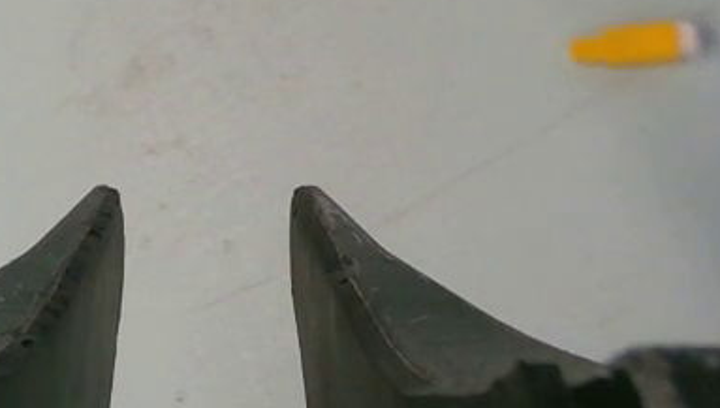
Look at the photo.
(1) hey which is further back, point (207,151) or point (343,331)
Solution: Point (207,151).
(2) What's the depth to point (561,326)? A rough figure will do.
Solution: 30 cm.
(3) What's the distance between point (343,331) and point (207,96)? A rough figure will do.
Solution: 27 cm.
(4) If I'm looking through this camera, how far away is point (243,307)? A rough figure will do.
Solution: 33 cm.
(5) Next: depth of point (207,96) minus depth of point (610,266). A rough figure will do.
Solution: 5 cm.
